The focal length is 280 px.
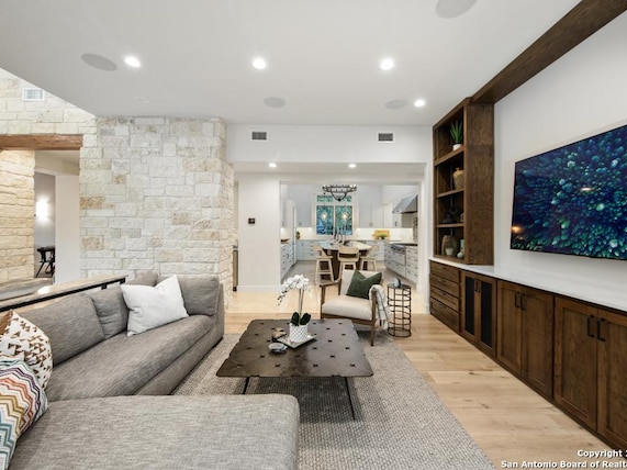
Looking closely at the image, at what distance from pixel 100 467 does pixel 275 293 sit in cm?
472

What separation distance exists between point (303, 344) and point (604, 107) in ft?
9.46

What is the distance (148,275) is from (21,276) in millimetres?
3497

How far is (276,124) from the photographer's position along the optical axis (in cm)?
437

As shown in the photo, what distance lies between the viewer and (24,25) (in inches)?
85.8

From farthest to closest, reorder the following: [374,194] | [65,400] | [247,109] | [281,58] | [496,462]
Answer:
[374,194] → [247,109] → [281,58] → [496,462] → [65,400]

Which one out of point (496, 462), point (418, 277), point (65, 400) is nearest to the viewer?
point (65, 400)

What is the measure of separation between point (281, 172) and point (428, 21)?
383 centimetres

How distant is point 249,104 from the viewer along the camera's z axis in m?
3.67

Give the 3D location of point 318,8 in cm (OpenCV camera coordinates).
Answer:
(3, -164, 206)

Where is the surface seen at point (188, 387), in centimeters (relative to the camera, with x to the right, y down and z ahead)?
(-103, 124, 227)

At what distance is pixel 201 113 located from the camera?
3.95m

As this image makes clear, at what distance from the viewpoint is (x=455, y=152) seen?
3.77 meters

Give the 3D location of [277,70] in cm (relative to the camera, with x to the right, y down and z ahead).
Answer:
(-38, -166, 287)

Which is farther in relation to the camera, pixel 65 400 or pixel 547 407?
pixel 547 407

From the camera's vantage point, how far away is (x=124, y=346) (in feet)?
6.66

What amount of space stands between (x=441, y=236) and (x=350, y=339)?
279 cm

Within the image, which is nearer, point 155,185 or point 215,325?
point 215,325

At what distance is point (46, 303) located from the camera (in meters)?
2.19

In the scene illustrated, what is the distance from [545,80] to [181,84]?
12.1ft

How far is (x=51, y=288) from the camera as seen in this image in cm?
230

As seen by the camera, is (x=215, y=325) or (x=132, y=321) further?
(x=215, y=325)

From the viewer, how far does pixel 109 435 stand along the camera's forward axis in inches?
44.4
